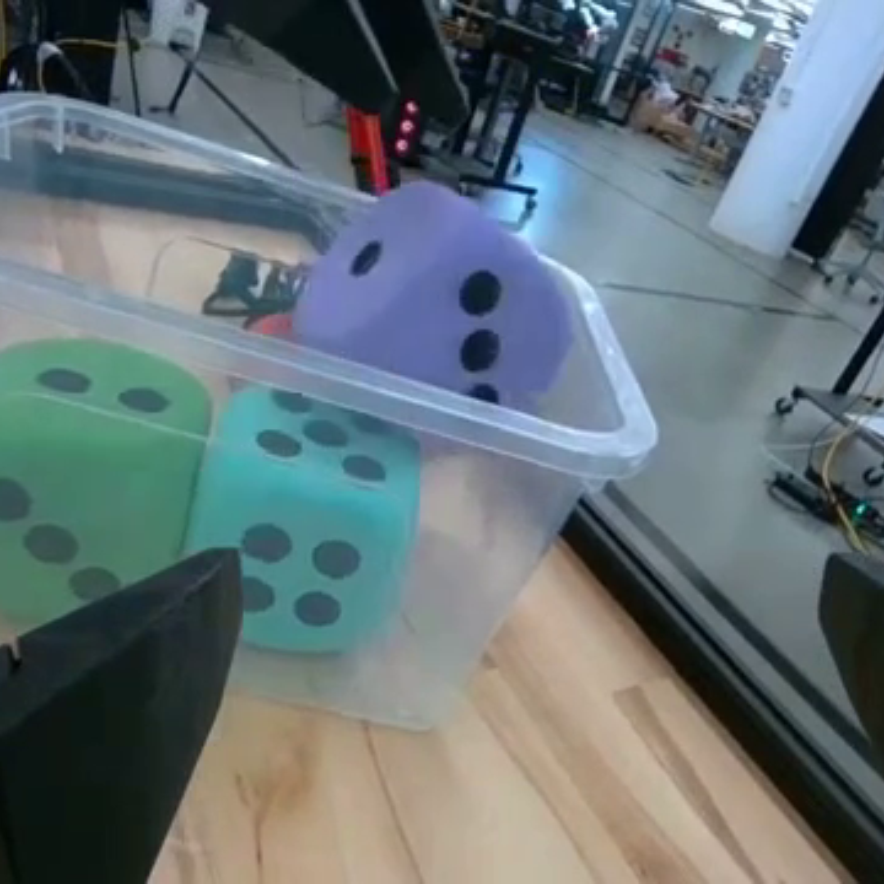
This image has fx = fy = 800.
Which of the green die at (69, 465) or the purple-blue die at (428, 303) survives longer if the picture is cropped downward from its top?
The green die
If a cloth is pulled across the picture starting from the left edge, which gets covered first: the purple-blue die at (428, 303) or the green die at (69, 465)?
The green die
